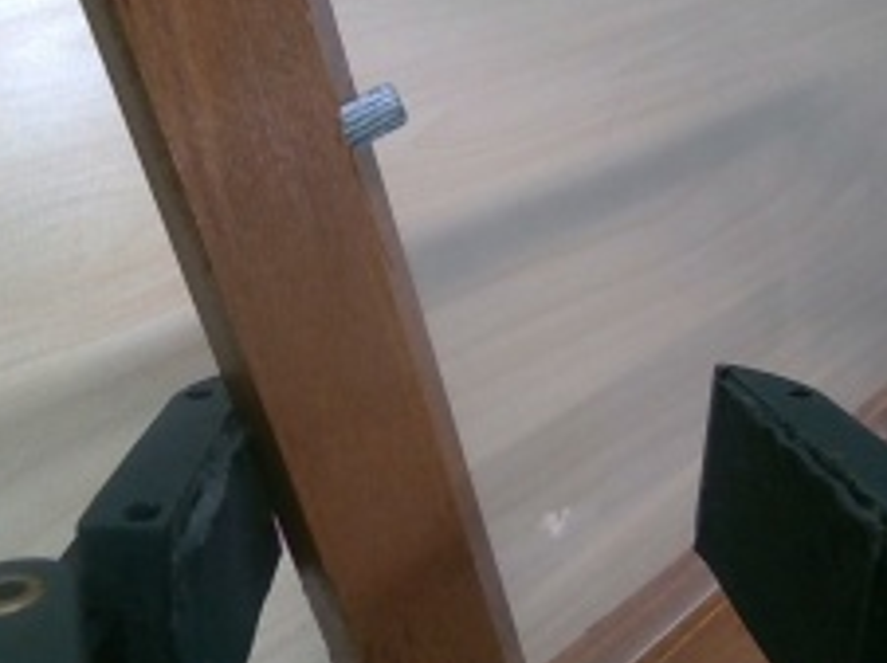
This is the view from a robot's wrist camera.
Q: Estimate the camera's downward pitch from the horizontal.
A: Around 50 degrees.
